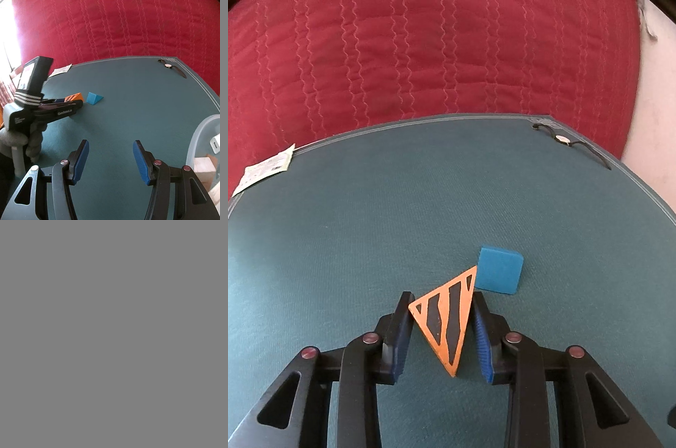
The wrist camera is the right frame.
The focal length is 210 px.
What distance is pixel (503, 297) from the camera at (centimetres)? Roughly 13.7 cm.
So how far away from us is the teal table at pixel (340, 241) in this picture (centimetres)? Roughly 17.1 cm.
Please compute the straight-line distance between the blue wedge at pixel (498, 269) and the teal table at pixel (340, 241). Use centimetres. Roughly 13.6 cm.
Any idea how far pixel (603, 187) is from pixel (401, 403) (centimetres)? Roughly 33.5 cm.
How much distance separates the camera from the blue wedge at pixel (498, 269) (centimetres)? Roughly 13.8 cm.
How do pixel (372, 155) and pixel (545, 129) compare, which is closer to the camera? Pixel (372, 155).
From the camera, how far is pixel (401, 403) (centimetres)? Roughly 8.5 cm.
